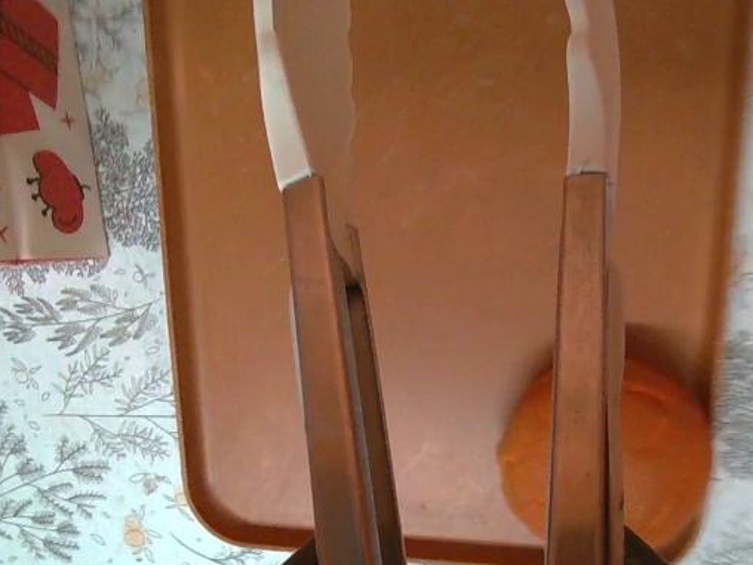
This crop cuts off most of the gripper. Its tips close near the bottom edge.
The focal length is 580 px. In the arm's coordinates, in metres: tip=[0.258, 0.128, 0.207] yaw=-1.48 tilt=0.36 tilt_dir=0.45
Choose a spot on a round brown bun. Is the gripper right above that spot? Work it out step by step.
Round brown bun: at (666, 429)
Going straight down, the gripper lands at: (517, 374)
Gap right in the picture: about 0.063 m
Gap up in the picture: about -0.016 m
Picture right, in the arm's axes = (cos(yaw), sin(yaw)) = (cos(-1.48), sin(-1.48)) = (0.091, -0.996)
Picture up, in the arm's axes = (-sin(yaw), cos(yaw)) = (0.996, 0.091)
Move = gap right * picture right + gap up * picture up = 0.063 * (0.091, -0.996) + (-0.016) * (0.996, 0.091) = (-0.010, -0.064) m
New position = tip + move = (0.258, 0.128) + (-0.010, -0.064) = (0.248, 0.064) m
Distance to move = sqrt((-0.010)^2 + (-0.064)^2) = 0.065 m
Lined up (within 0.02 m)? 0.065 >= 0.02, so no
